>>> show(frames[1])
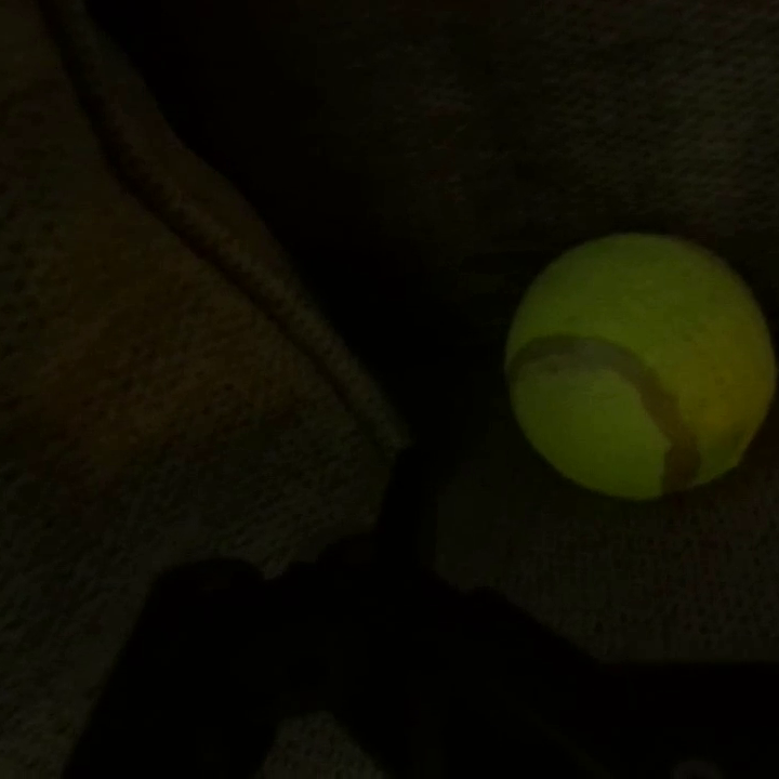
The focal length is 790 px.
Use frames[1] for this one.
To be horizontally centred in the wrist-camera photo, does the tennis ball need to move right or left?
Left
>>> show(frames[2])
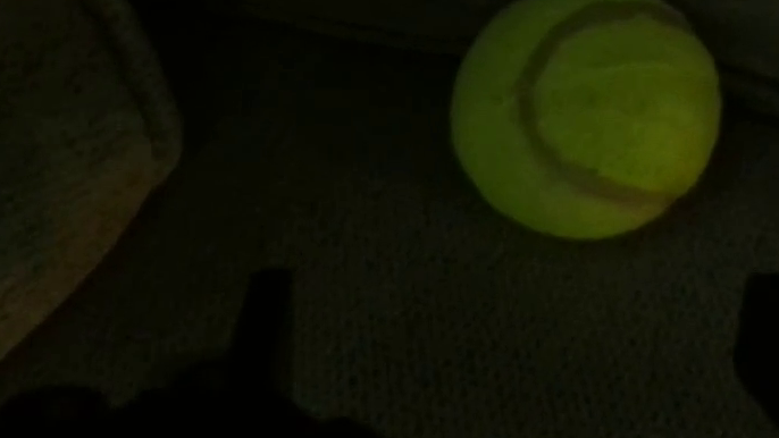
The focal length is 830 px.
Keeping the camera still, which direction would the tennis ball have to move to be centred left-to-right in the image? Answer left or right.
Left
